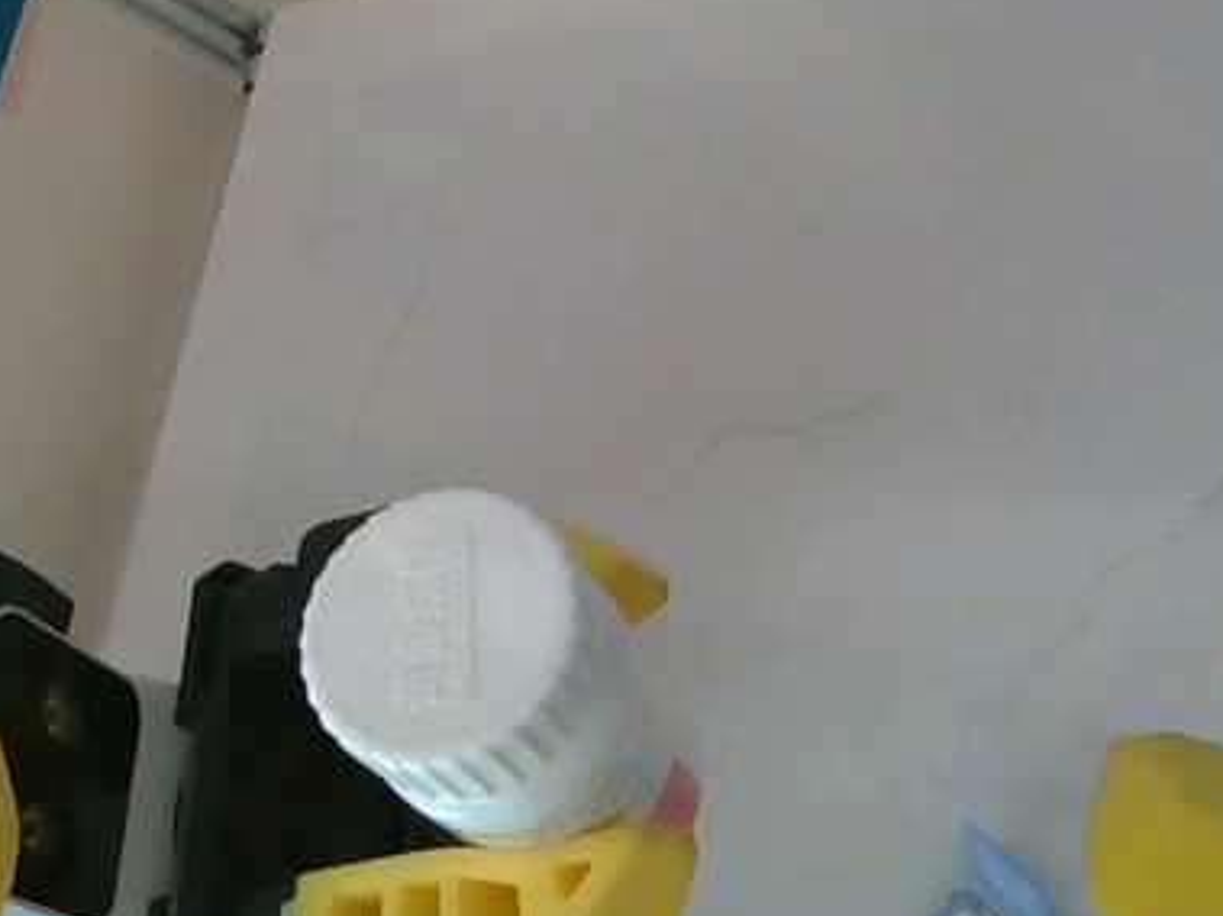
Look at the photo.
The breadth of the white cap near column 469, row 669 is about 4.3 cm.
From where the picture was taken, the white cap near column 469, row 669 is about 16.6 cm away.
